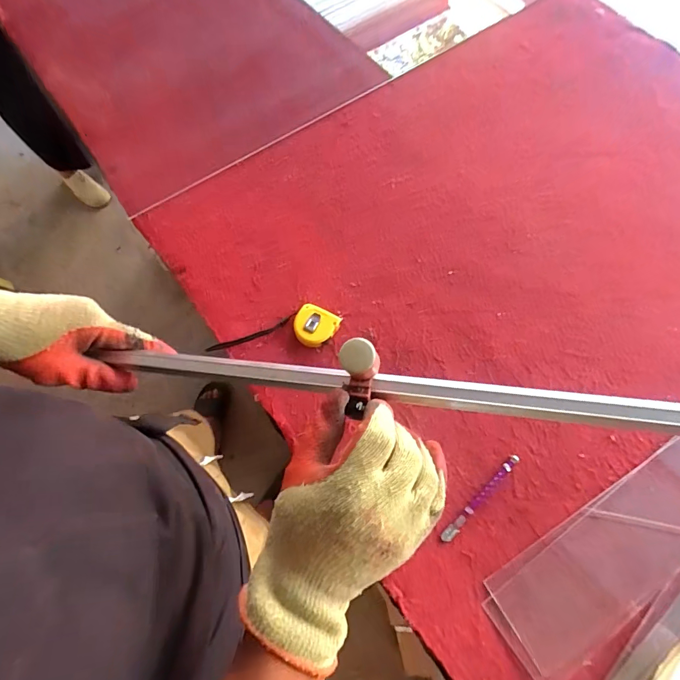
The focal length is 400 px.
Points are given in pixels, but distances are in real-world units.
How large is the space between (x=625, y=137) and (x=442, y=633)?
3.207 ft

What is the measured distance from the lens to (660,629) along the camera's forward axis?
1.783ft

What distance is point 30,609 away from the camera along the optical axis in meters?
0.193

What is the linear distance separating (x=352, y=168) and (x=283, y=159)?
0.139 m

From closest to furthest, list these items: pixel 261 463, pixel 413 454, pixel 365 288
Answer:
pixel 413 454, pixel 365 288, pixel 261 463

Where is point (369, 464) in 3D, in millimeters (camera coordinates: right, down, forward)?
(20, 86, 274)

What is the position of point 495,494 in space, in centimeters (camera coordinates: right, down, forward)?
(23.5, 23.4, 60.0)

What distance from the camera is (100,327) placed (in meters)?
0.400

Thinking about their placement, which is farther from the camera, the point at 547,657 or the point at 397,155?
the point at 397,155

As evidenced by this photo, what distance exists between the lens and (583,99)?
839mm

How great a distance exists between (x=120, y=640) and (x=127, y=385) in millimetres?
245

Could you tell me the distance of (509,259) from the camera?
73.6cm

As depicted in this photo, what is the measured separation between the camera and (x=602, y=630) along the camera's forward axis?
536 millimetres

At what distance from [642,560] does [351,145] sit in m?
0.859

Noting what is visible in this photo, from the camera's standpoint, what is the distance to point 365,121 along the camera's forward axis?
2.678 feet

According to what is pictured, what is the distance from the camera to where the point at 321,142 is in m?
0.813

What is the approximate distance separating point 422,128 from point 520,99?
242 mm

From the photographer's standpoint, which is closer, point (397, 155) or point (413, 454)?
point (413, 454)

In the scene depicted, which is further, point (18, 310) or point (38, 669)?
point (18, 310)

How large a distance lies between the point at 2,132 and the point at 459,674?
8.201 ft

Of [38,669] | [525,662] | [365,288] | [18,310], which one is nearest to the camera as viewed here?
[38,669]

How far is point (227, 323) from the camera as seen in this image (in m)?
0.684

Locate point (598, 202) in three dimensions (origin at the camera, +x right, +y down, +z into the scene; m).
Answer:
(0.505, -0.269, 0.774)
